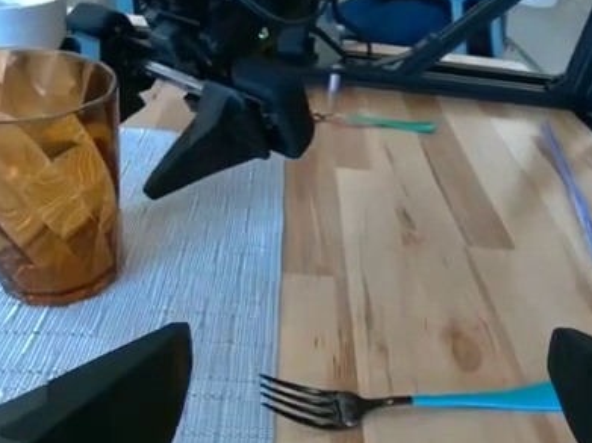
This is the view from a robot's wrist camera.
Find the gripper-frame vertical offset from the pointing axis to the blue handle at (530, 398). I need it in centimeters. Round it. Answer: The gripper should go 10 centimeters down.
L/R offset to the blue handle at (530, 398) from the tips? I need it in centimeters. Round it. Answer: About 9 centimeters to the right, I think.
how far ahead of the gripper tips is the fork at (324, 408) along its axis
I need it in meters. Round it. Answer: About 0.11 meters along the axis.
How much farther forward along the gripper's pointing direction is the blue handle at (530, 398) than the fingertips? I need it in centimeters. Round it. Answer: 13 centimeters more.
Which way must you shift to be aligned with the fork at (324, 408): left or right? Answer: Hmm, left.
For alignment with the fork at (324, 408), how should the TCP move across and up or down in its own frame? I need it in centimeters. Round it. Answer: Move the gripper 2 centimeters to the left and 9 centimeters down.
